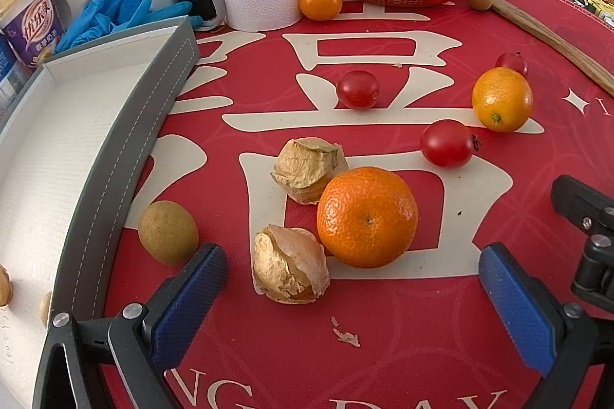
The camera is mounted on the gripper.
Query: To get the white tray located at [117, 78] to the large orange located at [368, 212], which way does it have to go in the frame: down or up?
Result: down
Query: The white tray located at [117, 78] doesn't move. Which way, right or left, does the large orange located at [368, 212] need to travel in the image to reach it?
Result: left
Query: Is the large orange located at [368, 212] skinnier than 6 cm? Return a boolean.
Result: true
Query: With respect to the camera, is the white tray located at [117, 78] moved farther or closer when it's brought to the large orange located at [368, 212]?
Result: closer
